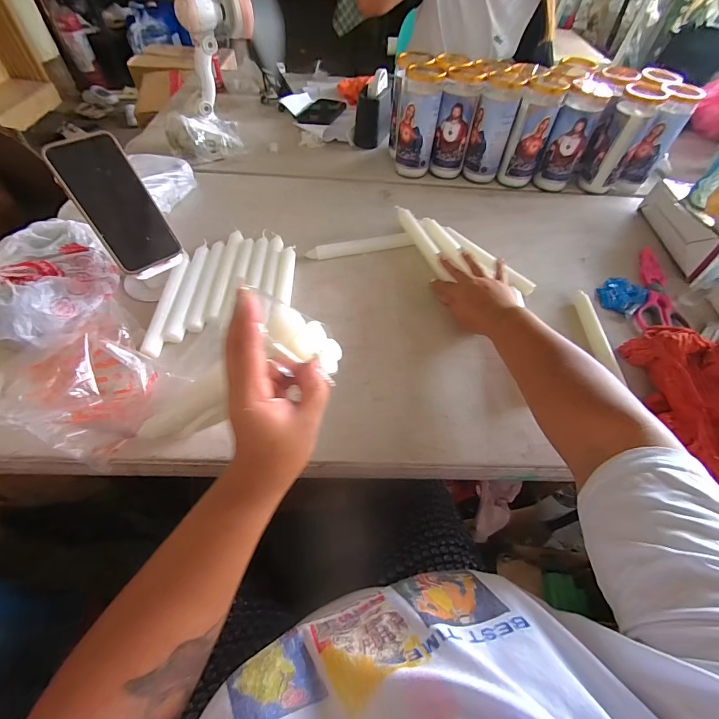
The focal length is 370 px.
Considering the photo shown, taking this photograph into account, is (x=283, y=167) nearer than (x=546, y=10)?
Yes

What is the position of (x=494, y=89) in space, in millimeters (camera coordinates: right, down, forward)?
(260, -520, 689)

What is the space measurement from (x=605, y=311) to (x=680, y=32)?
1.823 meters

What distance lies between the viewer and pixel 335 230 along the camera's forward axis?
68.9 centimetres

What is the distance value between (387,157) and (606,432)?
770 mm

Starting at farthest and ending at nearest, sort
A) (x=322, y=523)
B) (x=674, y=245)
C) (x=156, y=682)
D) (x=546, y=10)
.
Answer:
1. (x=546, y=10)
2. (x=674, y=245)
3. (x=322, y=523)
4. (x=156, y=682)

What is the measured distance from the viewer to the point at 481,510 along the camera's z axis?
895 millimetres

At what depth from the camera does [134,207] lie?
0.475 metres

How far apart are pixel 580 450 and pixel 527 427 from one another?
130 mm

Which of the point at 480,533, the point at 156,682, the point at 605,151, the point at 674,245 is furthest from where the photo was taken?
the point at 480,533

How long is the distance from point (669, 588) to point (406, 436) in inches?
10.72

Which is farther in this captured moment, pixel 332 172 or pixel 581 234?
pixel 332 172

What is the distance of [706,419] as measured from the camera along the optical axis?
1.455 feet

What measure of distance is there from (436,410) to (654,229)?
634mm

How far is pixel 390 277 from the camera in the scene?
58.6cm

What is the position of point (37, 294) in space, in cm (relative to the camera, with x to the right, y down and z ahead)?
(-39.2, -8.0, 45.8)

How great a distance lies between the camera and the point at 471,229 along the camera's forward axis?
27.61 inches

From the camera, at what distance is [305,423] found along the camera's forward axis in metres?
0.268

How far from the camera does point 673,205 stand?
0.676 m

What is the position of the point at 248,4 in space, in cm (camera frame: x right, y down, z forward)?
(-20.1, -65.0, 66.3)

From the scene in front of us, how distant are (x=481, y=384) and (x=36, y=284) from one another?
57.6 cm

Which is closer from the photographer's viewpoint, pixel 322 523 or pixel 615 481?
pixel 615 481

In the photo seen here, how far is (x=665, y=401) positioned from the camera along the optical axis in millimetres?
463
